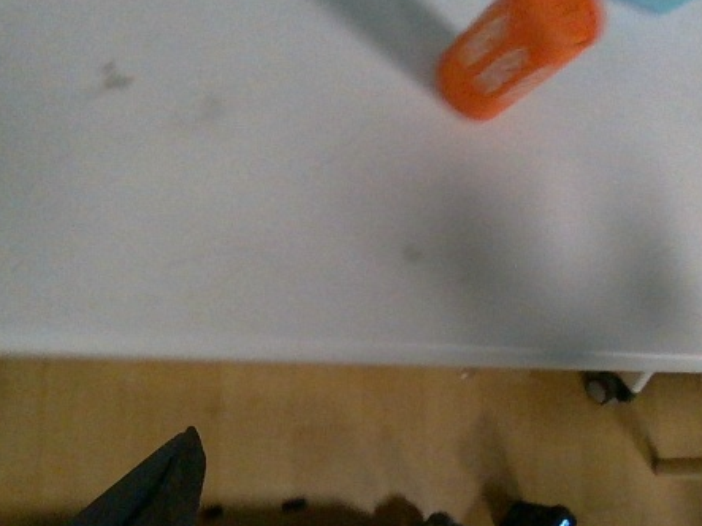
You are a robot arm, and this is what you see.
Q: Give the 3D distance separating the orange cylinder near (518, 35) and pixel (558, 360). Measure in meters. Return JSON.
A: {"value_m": 0.165}
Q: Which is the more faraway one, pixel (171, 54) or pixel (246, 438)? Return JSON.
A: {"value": "pixel (246, 438)"}
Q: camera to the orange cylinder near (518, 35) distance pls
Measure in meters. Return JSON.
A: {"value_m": 0.280}
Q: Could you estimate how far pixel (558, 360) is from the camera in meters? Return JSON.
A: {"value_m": 0.331}
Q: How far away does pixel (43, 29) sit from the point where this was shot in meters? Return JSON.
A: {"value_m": 0.276}
